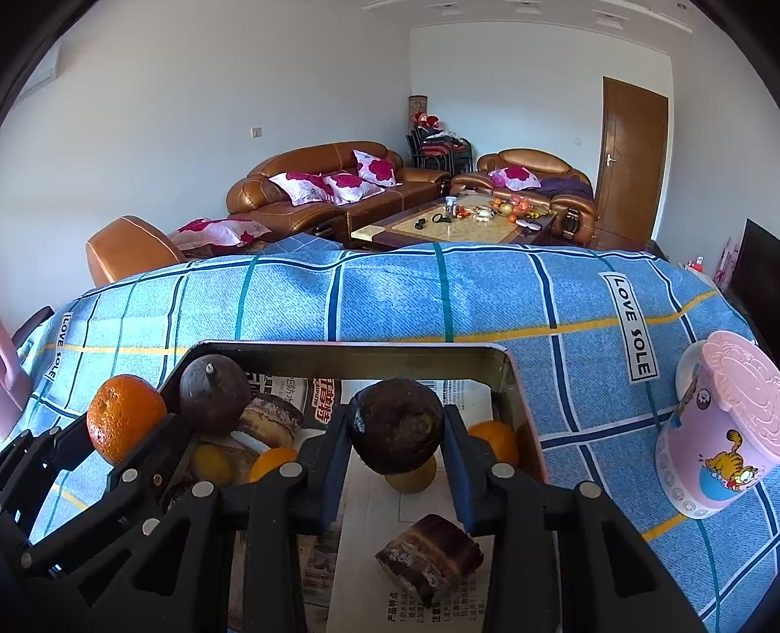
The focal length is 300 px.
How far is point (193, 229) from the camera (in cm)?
116.0
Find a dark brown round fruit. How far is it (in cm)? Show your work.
Pixel: (397, 431)
Endpoints: (350, 431), (443, 421)
Apparent span = √((443 - 350)² + (431 - 421)²) = 94 px
Physical span ≈ 3.5 cm
Depth = focal length × physical span / apparent span = 300 × 3.5 / 94 = 11.2 cm
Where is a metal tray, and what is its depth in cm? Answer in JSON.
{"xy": [507, 375], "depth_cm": 15.6}
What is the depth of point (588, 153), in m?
2.636
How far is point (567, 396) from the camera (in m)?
0.176
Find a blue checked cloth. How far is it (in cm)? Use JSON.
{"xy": [438, 297], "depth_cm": 20.8}
